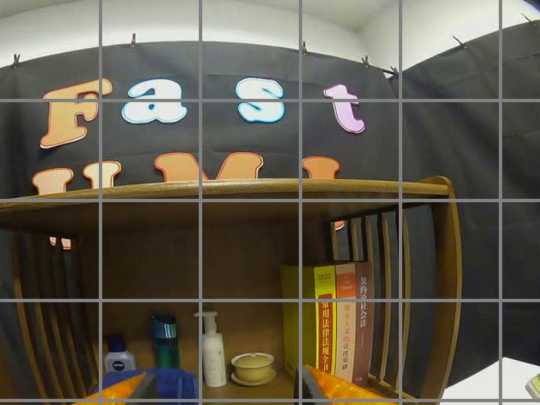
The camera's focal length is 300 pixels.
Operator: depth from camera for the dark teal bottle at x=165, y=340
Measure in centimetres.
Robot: 52.1 centimetres.
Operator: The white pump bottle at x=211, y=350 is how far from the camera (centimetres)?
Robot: 54.7 centimetres.
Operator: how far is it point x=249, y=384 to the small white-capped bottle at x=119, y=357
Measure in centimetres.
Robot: 28.4 centimetres.
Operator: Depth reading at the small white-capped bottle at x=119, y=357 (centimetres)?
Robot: 47.5 centimetres.
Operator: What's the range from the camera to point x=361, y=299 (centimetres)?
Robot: 53.4 centimetres.
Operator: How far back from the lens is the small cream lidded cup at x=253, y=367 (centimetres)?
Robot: 52.9 centimetres.
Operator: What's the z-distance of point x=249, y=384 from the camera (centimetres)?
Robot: 52.2 centimetres.
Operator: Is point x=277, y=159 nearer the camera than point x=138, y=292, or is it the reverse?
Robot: Point x=138, y=292.
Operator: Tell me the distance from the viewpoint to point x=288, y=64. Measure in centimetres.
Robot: 142.5 centimetres.
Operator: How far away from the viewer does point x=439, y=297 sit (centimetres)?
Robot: 37.4 centimetres.
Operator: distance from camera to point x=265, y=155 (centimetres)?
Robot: 121.7 centimetres.
